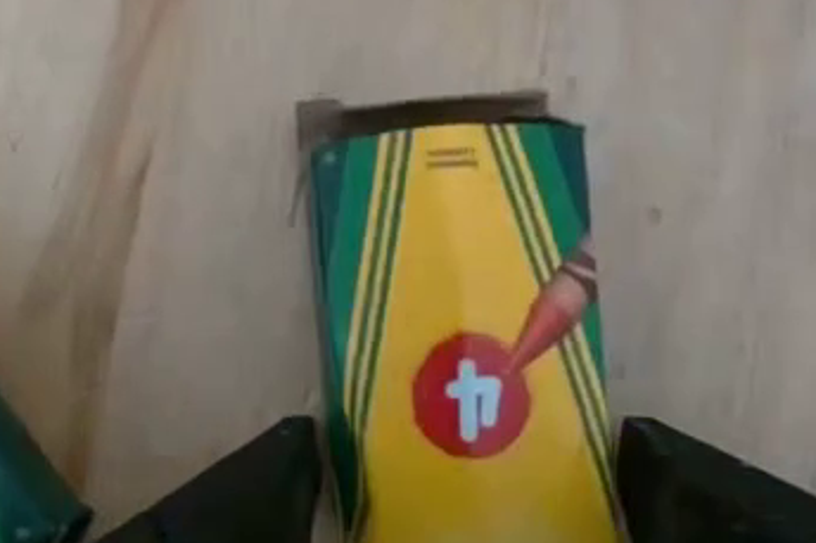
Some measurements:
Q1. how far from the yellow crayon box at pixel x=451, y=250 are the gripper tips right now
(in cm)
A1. 3.0

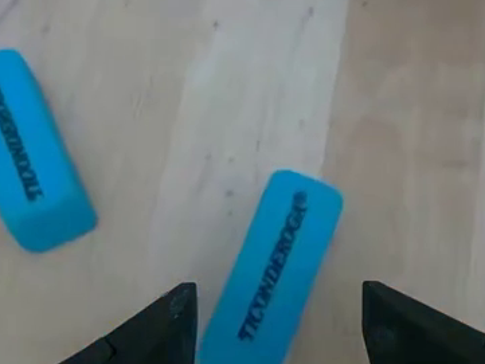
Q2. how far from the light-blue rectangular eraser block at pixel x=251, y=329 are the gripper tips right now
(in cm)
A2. 1.0

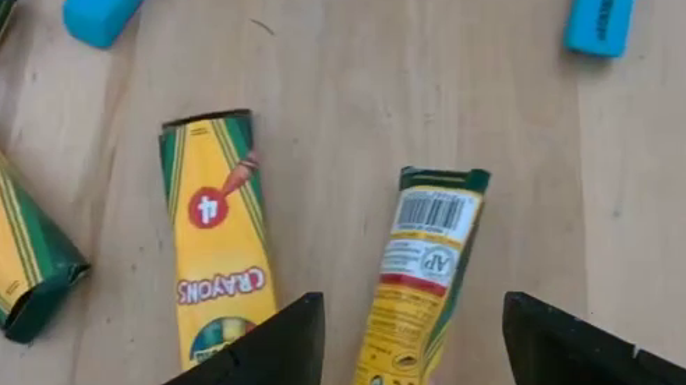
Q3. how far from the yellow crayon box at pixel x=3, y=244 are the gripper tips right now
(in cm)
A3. 14.8

